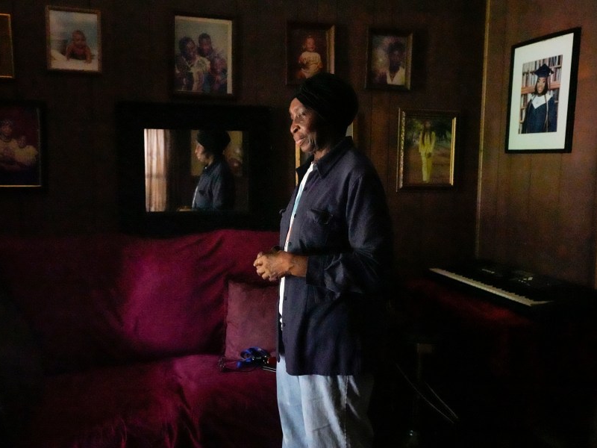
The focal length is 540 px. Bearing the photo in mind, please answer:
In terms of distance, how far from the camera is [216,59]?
2.54m

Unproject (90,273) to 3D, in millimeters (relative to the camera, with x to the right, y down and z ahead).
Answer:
(-861, 206, 2239)

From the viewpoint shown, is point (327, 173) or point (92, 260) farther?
point (92, 260)

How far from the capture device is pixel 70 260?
222 cm

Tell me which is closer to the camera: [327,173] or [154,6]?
[327,173]

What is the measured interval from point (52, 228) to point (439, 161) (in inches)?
77.4

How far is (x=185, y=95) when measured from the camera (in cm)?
251

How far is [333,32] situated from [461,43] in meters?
0.76

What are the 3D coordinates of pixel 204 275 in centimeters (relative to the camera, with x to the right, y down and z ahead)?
(-41, 22, 236)

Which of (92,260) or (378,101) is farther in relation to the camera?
(378,101)

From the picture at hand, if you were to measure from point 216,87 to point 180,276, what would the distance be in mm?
907

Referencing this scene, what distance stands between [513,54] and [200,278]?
1.90m

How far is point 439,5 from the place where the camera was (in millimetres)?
2873

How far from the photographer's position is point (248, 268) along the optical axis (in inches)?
95.5

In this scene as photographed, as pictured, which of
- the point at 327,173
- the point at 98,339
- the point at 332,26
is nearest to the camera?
the point at 327,173

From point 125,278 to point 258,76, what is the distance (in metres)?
1.14

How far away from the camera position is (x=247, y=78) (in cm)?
261

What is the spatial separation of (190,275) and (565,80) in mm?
1853

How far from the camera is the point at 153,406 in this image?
1.83 metres

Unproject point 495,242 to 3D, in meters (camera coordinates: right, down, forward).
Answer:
(1.06, 0.10, 2.92)

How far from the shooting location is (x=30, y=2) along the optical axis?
7.48ft

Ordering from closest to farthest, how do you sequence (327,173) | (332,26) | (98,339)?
1. (327,173)
2. (98,339)
3. (332,26)

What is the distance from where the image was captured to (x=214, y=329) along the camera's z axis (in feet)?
7.66
